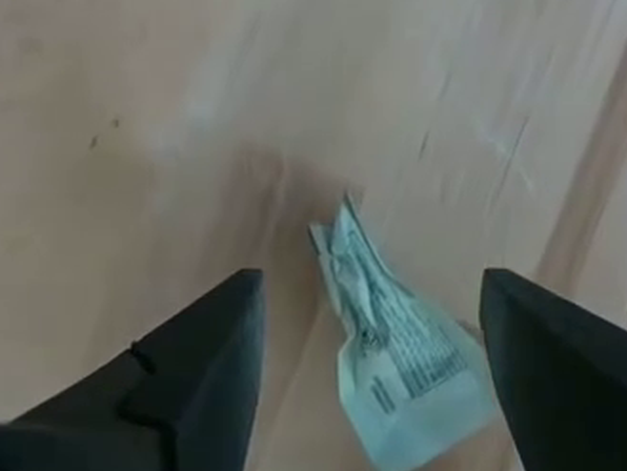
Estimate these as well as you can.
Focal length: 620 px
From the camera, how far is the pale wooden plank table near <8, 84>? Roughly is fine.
13 cm

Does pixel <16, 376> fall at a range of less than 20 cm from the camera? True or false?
True

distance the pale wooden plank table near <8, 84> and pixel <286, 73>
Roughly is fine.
6 cm

